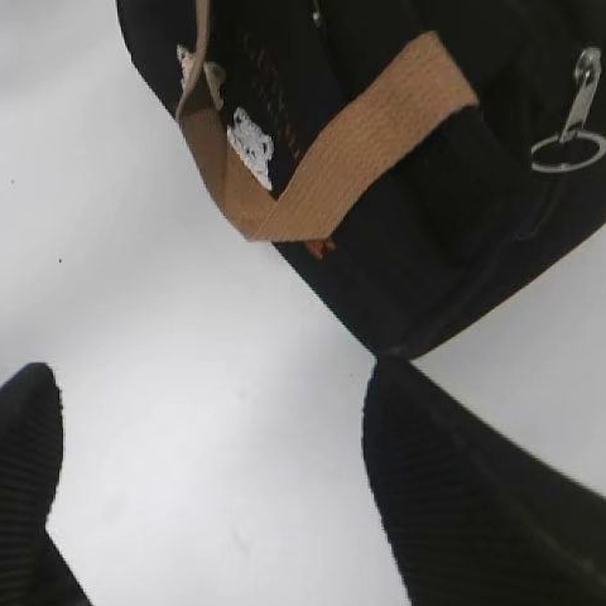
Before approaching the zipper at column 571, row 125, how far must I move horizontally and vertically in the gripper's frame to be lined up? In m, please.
It's 0.116 metres to the right and 0.036 metres up.
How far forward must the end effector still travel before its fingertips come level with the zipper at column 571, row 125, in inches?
About 3.9 inches, forward only.
